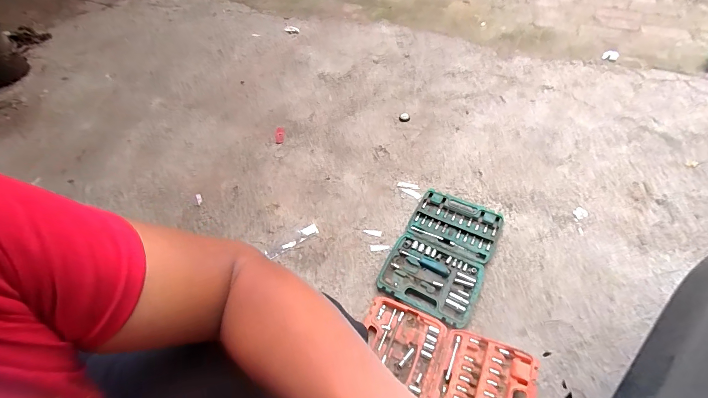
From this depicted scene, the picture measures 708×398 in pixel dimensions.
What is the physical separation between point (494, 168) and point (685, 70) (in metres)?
1.20

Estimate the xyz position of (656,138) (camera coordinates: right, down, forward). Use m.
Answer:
(1.107, -0.223, 1.191)

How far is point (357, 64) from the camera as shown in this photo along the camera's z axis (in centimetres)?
163.3

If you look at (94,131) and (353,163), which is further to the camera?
(94,131)

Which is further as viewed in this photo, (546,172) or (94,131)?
(94,131)

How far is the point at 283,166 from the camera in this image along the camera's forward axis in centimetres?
121.6

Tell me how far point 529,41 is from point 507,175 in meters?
1.02

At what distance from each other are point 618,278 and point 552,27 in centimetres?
150.0

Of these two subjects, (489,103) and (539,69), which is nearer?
(489,103)

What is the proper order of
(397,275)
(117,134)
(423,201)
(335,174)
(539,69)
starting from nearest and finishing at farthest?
1. (397,275)
2. (423,201)
3. (335,174)
4. (117,134)
5. (539,69)

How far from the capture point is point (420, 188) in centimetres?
112.3

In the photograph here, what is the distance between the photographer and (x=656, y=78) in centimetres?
142.8

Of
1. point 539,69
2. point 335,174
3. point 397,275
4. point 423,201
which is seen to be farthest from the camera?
point 539,69

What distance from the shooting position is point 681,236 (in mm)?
933

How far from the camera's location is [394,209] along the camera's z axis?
106.9cm

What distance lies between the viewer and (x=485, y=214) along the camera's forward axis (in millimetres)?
1001

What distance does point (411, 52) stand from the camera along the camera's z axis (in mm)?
1661

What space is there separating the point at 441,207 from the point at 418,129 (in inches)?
16.36

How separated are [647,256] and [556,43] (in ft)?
4.11

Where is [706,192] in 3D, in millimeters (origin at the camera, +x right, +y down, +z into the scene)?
(1119, -20, 1033)

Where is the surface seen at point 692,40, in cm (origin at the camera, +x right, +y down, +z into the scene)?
(163.6, -76.4, 157.1)

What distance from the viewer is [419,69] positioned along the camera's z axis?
1.58m

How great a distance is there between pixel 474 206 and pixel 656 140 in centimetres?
77.4
